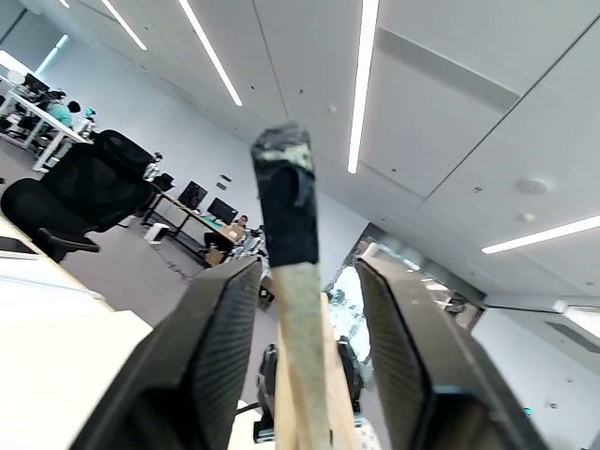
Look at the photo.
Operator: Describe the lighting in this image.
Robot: Bright, with overexposed white areas
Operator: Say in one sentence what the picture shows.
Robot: The picture shows a gripper's dark fingers around a pale strip with a black end, in a brightly lit office or lab.
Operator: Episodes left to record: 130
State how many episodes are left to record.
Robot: 130 episodes
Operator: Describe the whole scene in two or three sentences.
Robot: A tilted view of an office-like room shows two dark gripper fingers in the foreground with an upright, light wooden-looking strip with a black top between them. A black office chair and desks with monitors are on the left, with a few people in the background. Long strip lights run across the pale ceiling.
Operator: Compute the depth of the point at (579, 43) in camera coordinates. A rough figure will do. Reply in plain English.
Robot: It's 1374 mm away.
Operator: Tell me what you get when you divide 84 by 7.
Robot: Dividing 84 by 7 gives 12.
